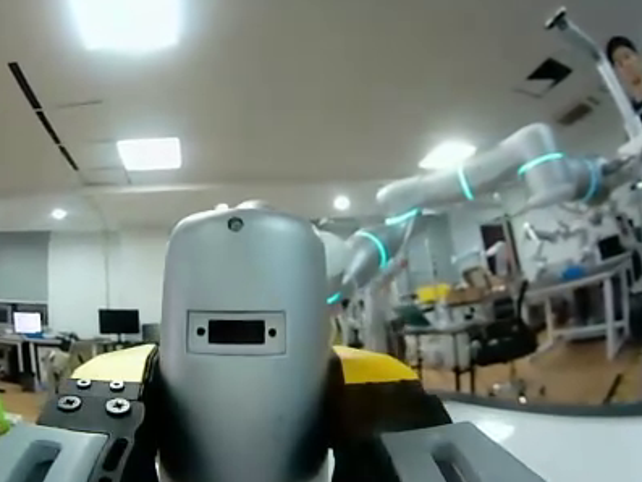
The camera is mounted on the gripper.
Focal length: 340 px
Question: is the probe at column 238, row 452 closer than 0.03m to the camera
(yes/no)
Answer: no

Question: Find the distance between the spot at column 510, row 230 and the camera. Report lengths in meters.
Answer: About 5.321m.

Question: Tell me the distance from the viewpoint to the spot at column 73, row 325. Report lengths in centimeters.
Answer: About 372.4cm from the camera.

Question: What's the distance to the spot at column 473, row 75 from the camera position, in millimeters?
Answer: The camera is 2635mm from the spot at column 473, row 75.

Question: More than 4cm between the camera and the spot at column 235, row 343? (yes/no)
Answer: yes

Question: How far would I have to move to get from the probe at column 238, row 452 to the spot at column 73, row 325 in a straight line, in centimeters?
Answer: approx 506.7cm

